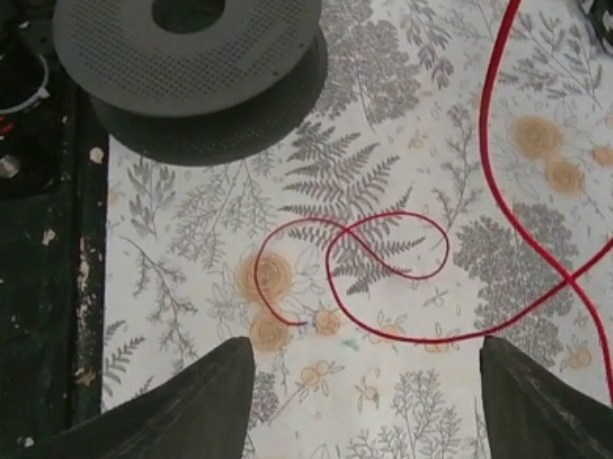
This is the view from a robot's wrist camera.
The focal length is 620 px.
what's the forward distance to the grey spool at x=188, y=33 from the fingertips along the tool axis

35.6 centimeters

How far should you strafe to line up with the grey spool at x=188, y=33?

left: 13.9 centimeters

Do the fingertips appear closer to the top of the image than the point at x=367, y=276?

no

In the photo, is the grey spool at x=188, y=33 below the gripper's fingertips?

no

